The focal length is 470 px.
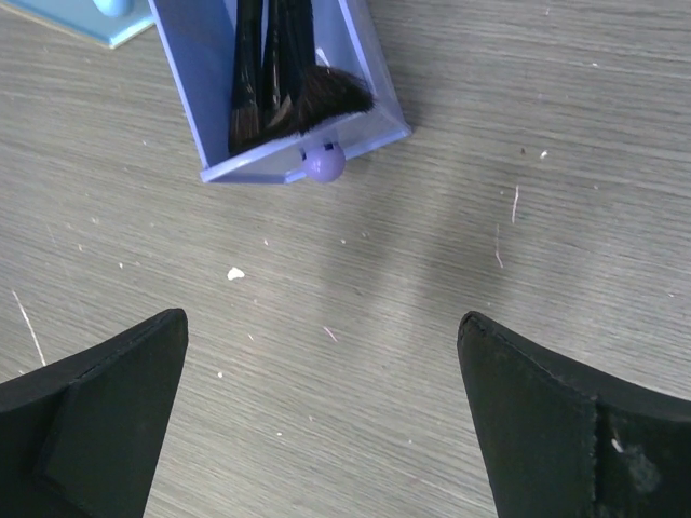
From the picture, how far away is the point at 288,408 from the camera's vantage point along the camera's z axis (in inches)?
10.46

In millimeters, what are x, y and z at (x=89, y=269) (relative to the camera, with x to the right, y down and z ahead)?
(-168, 7, 298)

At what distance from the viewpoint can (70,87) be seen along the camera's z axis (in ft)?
0.941

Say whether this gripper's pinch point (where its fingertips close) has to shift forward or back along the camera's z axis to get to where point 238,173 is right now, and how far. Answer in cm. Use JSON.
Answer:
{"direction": "forward", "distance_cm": 3.9}

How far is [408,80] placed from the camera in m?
0.227

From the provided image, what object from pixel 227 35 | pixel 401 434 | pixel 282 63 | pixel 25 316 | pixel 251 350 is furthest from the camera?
pixel 25 316

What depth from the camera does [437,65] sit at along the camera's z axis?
222 mm

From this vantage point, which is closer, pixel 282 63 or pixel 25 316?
pixel 282 63

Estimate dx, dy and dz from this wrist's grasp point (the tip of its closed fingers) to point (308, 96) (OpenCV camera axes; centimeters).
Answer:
(-0.4, -7.5, 0.9)

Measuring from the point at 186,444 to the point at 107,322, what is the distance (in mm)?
94

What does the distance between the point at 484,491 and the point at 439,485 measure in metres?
0.022

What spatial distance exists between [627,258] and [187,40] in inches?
8.31

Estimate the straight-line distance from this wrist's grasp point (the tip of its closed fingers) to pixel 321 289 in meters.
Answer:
0.103

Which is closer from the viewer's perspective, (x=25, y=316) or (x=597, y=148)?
(x=597, y=148)

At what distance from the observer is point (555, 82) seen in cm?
20.9

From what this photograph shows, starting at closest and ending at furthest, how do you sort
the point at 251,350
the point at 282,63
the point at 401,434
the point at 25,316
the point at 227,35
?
the point at 282,63 < the point at 227,35 < the point at 401,434 < the point at 251,350 < the point at 25,316

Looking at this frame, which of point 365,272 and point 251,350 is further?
point 251,350

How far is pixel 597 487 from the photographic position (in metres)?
0.074

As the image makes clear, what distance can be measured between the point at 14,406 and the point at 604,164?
22.3 centimetres

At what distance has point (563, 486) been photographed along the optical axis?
3.33 inches

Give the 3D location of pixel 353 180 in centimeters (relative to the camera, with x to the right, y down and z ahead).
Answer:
(0.4, -4.0, 24.0)

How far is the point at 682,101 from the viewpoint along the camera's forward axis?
196 millimetres

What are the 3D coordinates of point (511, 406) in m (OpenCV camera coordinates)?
(0.038, 0.034, 0.108)

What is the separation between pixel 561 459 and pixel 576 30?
0.190 metres

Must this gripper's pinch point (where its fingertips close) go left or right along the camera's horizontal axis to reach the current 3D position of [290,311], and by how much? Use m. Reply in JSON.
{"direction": "left", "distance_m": 0.022}

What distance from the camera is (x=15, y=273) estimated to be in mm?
319

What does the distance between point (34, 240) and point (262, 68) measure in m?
0.217
